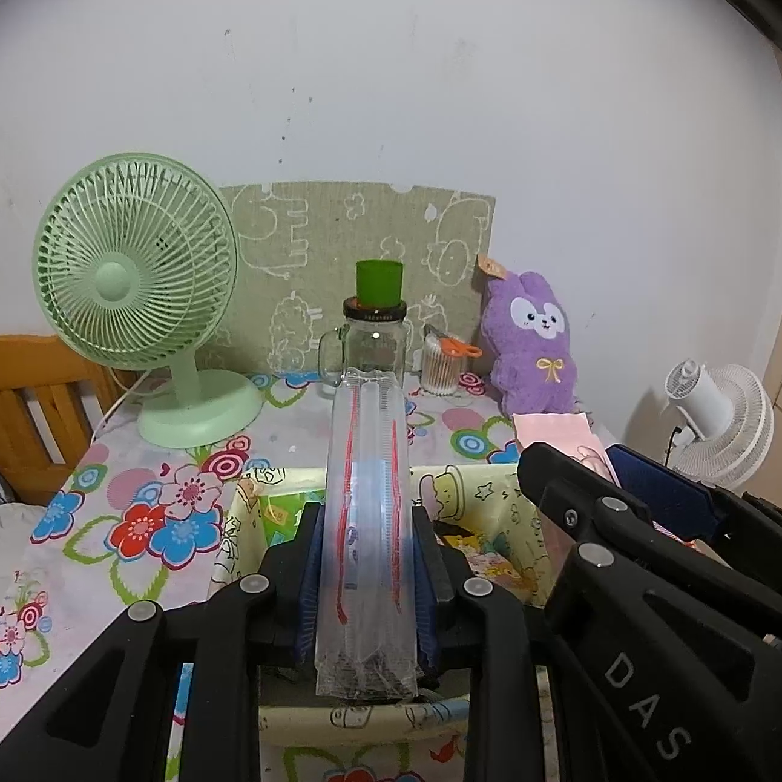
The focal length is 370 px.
**Question:** Could you tell me whether the green lid would fit into a gap 2 cm wide? (yes/no)
**Answer:** No

**Question:** Give the depth of the purple plush bunny relative to the camera. Give it in centimeters.
**Answer:** Estimated at 45.0 cm.

**Question:** Calculate the distance from the purple plush bunny at (523, 321) to the green desk fan at (137, 239). Give it in centimeters.
**Answer:** Looks like 45.1 cm.

